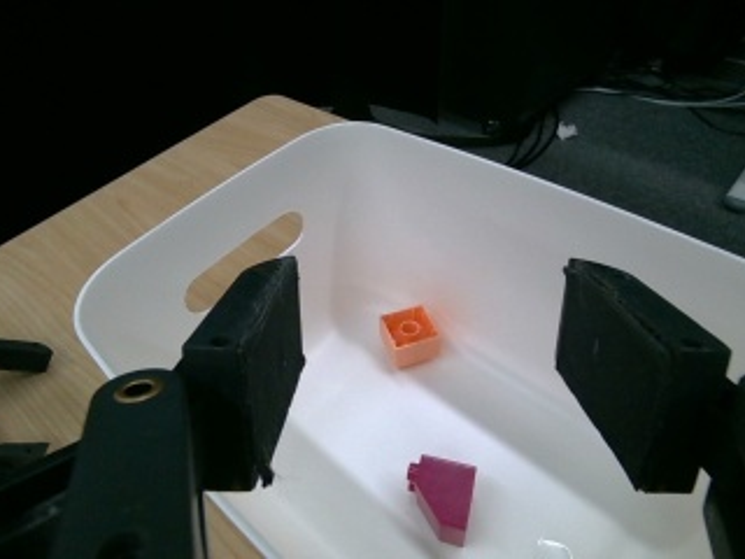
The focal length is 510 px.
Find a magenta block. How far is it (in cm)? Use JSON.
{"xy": [445, 497], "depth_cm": 25.1}
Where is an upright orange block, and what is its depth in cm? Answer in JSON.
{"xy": [413, 336], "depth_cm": 32.9}
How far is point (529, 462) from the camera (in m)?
0.288
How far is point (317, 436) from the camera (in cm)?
30.9
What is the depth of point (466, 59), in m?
1.526
